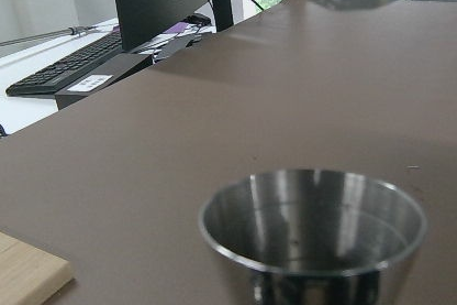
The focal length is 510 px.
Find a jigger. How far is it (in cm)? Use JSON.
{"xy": [315, 246], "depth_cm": 12.9}
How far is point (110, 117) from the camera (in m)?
0.72
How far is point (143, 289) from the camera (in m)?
0.41
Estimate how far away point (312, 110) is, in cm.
68.7
